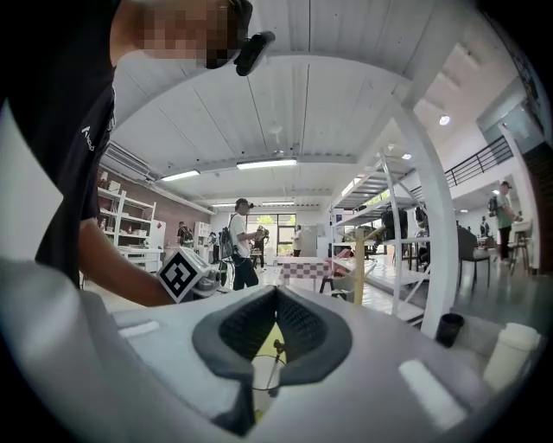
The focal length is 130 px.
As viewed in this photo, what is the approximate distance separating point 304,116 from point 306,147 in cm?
75.4

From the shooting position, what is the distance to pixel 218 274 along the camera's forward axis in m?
0.239

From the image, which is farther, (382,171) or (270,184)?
(270,184)

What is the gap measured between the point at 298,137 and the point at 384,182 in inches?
64.90

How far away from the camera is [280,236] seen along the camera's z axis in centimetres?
524.6

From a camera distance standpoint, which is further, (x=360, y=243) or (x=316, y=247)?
(x=316, y=247)

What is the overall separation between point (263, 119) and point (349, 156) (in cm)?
202.1

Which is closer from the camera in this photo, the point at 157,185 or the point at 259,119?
the point at 259,119

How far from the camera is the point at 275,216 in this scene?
5.279 m

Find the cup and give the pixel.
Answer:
(266,376)

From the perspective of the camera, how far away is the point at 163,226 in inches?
127.44

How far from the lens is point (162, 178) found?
261.2cm

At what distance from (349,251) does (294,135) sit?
10.187 feet

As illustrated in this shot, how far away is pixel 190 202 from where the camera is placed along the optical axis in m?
4.596

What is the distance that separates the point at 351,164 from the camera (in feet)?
8.467

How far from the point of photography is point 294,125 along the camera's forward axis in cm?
189.7

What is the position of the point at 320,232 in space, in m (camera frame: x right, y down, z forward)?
(1.851, 0.491, 5.474)

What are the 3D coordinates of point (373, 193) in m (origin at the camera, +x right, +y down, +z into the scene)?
(1.701, -0.488, 1.975)
